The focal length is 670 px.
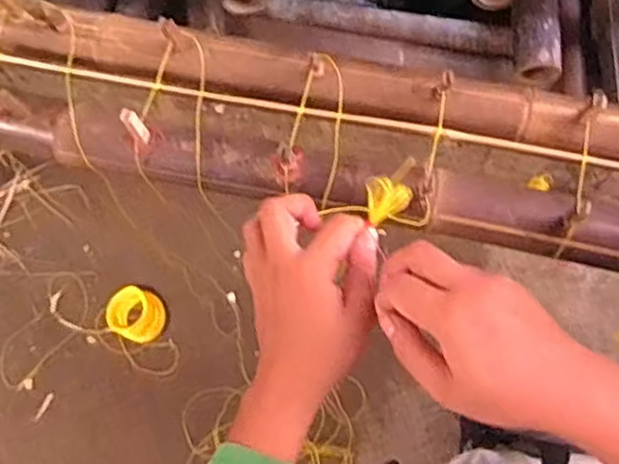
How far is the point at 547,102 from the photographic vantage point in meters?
0.713

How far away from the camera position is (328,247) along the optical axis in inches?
19.16

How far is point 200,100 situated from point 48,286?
1096 millimetres

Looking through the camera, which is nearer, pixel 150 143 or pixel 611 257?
pixel 611 257

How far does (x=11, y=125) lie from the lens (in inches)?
30.47

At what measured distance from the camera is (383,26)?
1380 millimetres

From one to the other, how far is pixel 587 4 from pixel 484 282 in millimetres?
1021

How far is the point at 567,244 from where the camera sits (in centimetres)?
66.9

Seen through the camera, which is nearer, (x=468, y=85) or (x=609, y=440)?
(x=609, y=440)

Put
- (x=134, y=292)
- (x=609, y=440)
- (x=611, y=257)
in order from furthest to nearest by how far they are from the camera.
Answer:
(x=134, y=292)
(x=611, y=257)
(x=609, y=440)

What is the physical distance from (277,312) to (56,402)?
123.8cm

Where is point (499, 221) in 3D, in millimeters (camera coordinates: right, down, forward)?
(201, -12, 693)

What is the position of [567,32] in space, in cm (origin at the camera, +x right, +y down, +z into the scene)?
(49.9, -38.6, 123.5)

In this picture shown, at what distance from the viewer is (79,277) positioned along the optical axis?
1675mm

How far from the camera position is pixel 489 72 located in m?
1.334

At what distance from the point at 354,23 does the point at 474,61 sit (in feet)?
0.878

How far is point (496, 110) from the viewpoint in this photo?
28.06 inches

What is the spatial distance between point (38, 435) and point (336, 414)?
0.637 m

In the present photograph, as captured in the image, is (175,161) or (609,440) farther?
(175,161)

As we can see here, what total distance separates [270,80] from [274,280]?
346 millimetres

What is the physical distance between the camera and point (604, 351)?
1539 mm

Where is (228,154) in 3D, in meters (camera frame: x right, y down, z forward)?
(-0.086, -0.085, 0.737)

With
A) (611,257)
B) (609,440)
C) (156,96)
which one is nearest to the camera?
(609,440)
